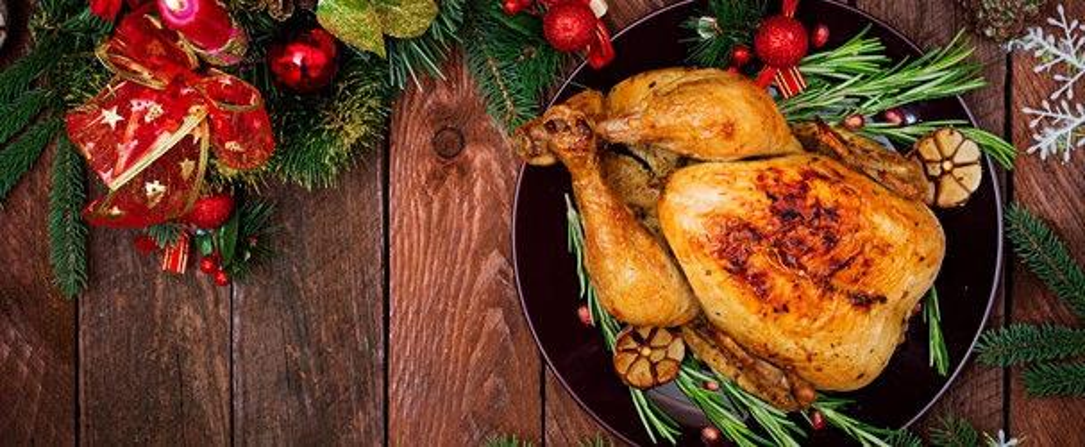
<question>depth from camera for the red bauble at pixel (304, 59)</question>
<answer>0.937 m from the camera.</answer>
<question>What distance is the roasted turkey from the camera at?</question>
<answer>Roughly 0.883 m from the viewpoint.</answer>
<question>What is the depth value of the roasted garlic clove at pixel (950, 167)?</question>
<answer>It's about 0.953 m away.</answer>
<question>Report the depth value at the red ribbon at pixel (163, 126).</question>
<answer>The depth is 0.934 m.</answer>
<question>How far from the camera would you say the point at (655, 38) is?</question>
<answer>I'd say 0.975 m.</answer>
<question>depth of the rosemary sprig at pixel (882, 83)</question>
<answer>The depth is 0.965 m.</answer>
<question>What's the range from the camera to the point at (172, 174)?</question>
<answer>The camera is 0.948 m from the point at (172, 174).</answer>
